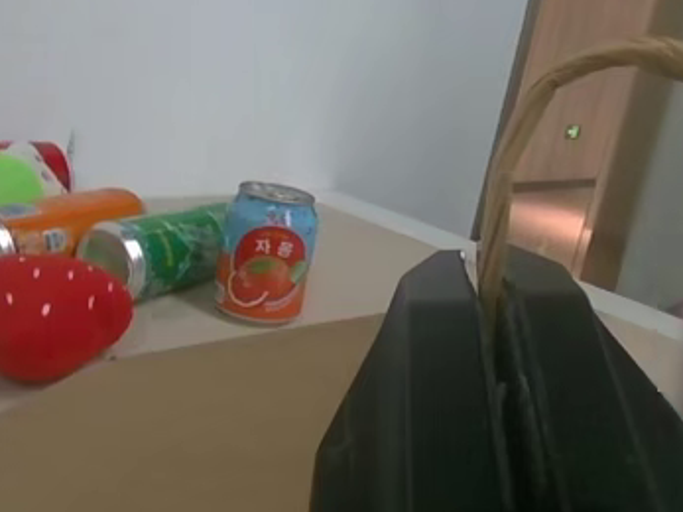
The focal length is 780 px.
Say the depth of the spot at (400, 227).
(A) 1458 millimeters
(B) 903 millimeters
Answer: (B)
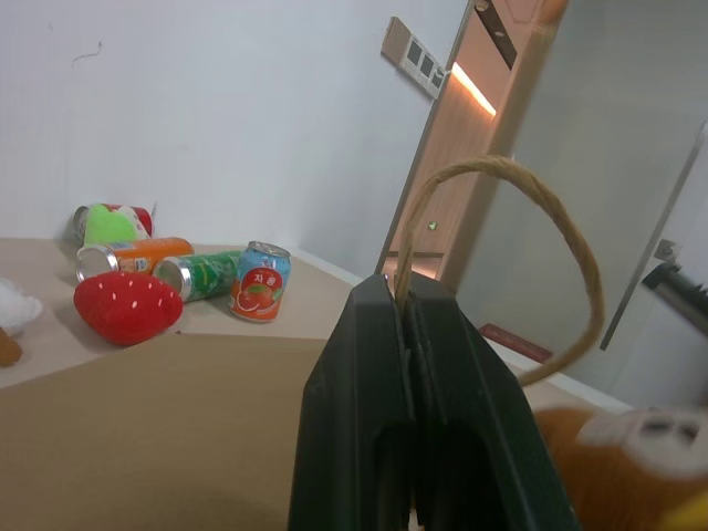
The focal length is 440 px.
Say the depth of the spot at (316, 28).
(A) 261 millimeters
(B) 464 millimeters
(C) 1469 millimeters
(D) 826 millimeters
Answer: (D)
